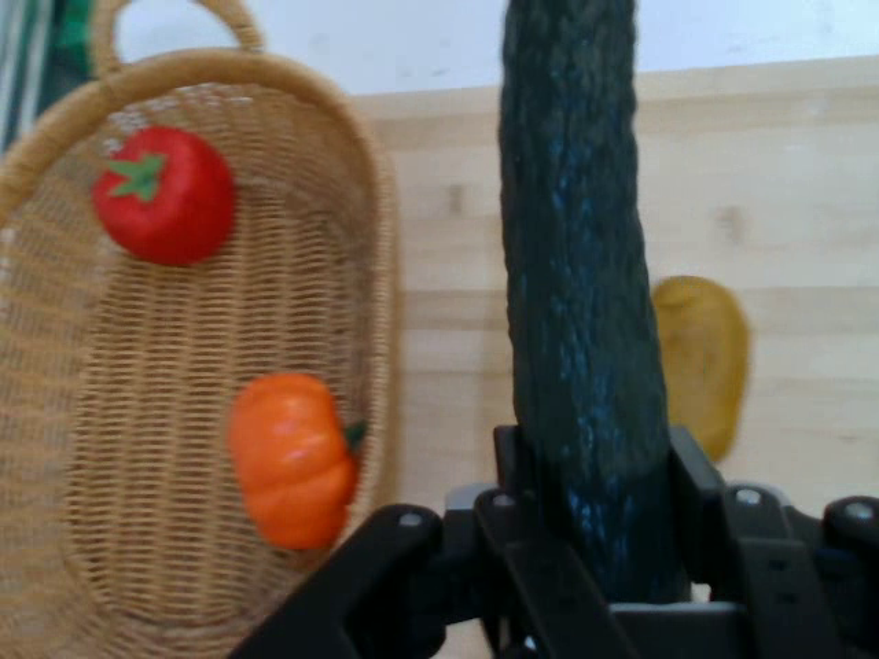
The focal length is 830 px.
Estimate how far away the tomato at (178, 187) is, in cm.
46.2
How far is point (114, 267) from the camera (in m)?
0.519
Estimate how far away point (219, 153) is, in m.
0.512
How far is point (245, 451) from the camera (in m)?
0.361
